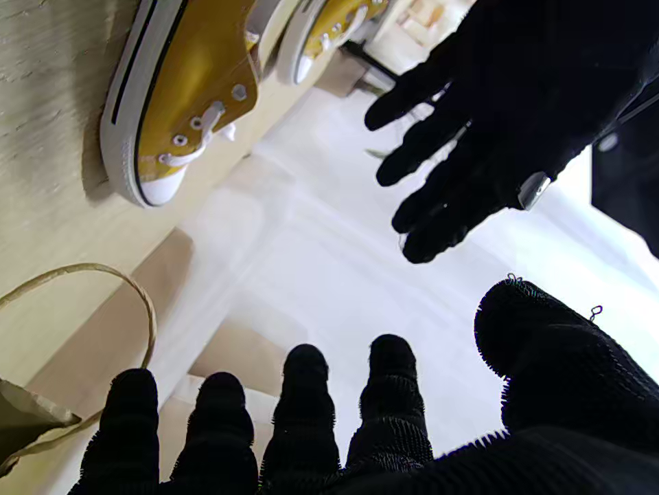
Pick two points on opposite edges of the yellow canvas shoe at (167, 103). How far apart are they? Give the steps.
True size ≈ 9.6 cm
Edge pixels: (106, 103), (255, 103)
Apparent size = 255 - 106 = 149 px
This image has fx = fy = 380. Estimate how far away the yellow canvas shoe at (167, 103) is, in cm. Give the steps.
Distance from the camera = focal length · true size / apparent size = 380 · 9.6 / 149 = 24.5 cm
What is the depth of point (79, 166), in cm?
26.4
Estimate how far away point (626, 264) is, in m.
1.002
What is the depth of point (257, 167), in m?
0.740
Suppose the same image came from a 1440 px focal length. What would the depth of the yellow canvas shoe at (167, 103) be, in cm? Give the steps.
Distance from the camera = focal length · true size / apparent size = 1440 · 9.6 / 149 = 92.8 cm
